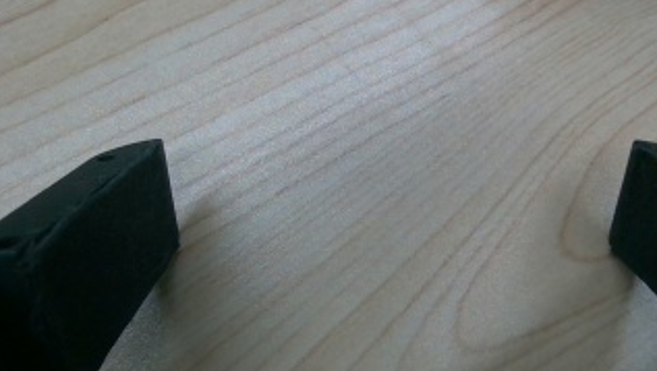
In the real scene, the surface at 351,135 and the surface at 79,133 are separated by 6.3 cm, point to point.
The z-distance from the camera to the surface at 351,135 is 10.5 cm.
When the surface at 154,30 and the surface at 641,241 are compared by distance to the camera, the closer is the surface at 641,241.
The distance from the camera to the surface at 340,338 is 9.1 cm.
